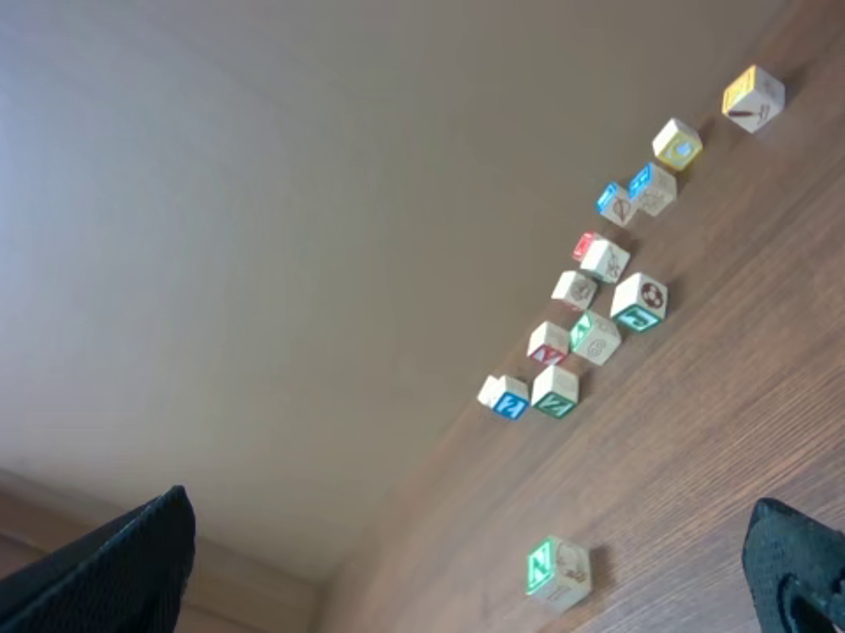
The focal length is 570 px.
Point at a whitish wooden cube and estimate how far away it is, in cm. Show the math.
Location: (558, 572)
Opposite edges: (529, 574), (590, 574)
Span in pixels = 590 - 529 = 61 px
Physical span ~ 3.9 cm
Distance = focal length * physical span / span in pixels = 570 * 3.9 / 61 = 36.4 cm
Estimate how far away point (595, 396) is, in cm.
47.0
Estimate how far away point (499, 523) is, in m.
0.520
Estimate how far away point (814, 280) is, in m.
0.311
